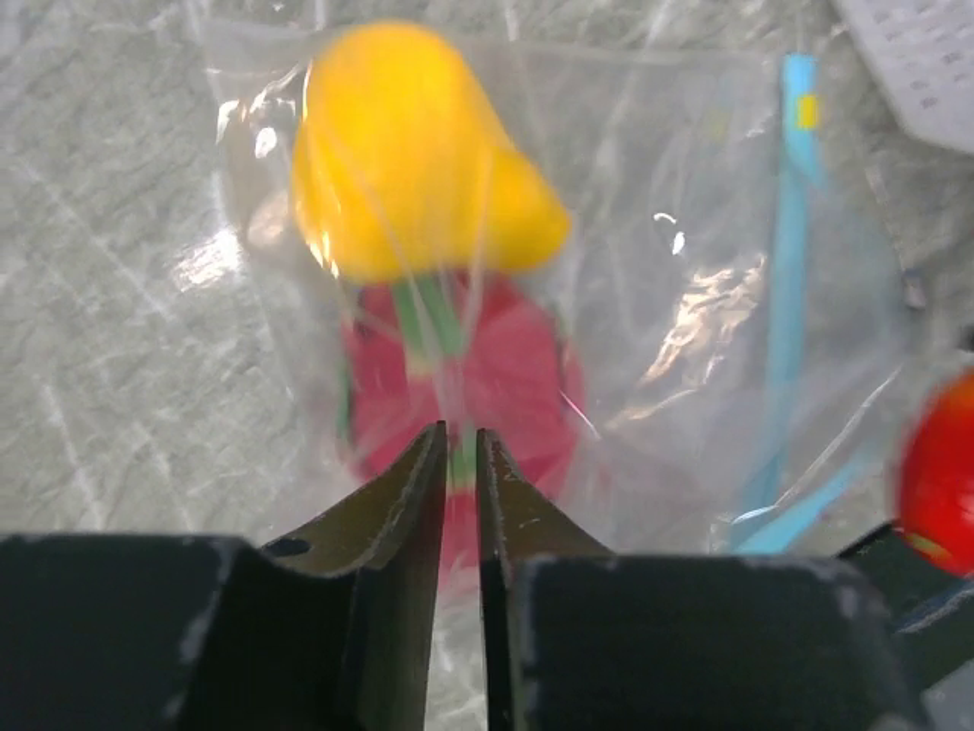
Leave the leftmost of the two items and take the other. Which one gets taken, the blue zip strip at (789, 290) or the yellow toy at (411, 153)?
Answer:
the blue zip strip
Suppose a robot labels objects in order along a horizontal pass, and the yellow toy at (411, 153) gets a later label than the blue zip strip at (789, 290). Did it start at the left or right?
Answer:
right
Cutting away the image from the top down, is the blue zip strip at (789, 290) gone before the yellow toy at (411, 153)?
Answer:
no
